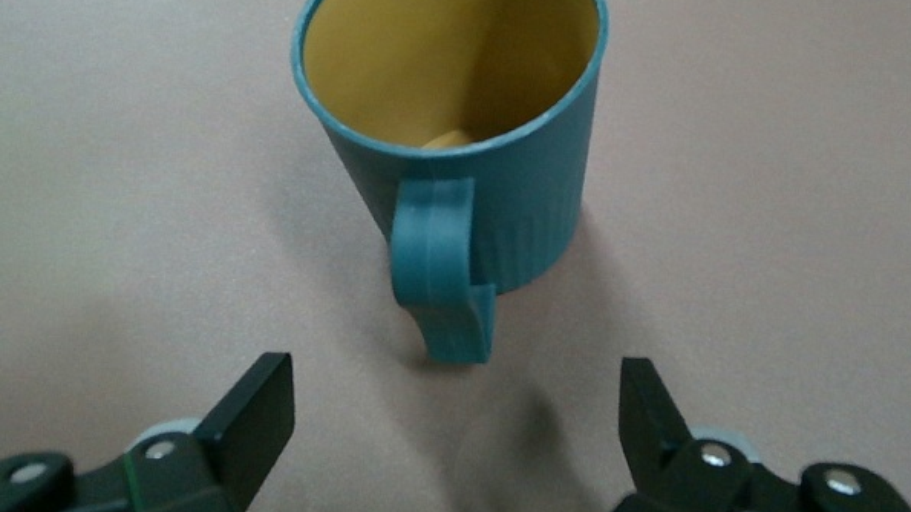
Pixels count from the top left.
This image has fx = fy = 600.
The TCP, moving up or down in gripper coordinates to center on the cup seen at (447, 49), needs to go 99mm up.
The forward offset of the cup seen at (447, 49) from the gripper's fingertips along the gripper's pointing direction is 51mm.
